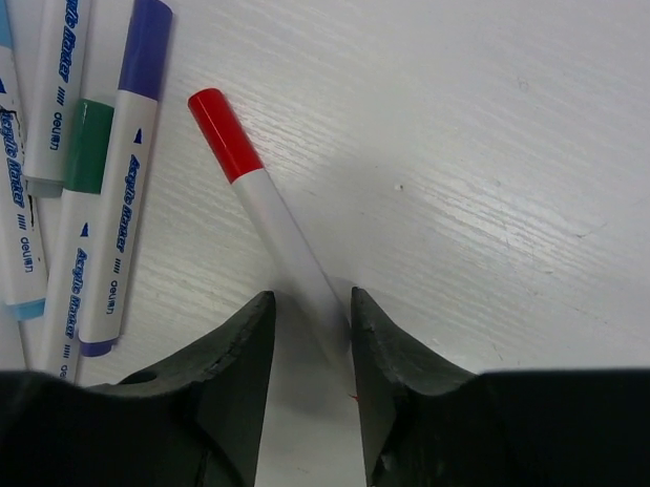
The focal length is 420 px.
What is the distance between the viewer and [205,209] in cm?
14.7

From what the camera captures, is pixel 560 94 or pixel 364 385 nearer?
pixel 364 385

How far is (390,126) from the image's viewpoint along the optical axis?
144mm

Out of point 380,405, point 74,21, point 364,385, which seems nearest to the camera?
point 380,405

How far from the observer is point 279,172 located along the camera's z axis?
145mm

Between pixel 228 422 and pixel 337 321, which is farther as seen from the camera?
pixel 337 321

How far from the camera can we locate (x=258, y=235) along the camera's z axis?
0.148m

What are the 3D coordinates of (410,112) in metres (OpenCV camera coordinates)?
(0.029, -0.045, 0.143)

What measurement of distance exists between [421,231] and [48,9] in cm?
14.1

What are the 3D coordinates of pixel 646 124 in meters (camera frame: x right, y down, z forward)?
(0.114, -0.042, 0.145)

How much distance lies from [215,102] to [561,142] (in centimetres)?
12.0

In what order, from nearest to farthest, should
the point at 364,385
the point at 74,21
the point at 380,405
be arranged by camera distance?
the point at 380,405
the point at 364,385
the point at 74,21

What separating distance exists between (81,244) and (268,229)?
0.064 m

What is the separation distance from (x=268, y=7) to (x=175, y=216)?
7.8 cm

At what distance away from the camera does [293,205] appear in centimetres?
14.7

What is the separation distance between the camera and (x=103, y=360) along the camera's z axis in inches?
6.05

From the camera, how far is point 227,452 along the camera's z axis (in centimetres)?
8.3

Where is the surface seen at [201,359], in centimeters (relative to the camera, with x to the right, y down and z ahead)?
(-2.6, 2.4, 8.6)

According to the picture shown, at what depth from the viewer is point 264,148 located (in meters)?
0.144

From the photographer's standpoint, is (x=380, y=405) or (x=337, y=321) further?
(x=337, y=321)

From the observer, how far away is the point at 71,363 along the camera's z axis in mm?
150

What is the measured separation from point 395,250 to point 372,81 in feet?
0.194

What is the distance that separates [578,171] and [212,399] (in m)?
0.143
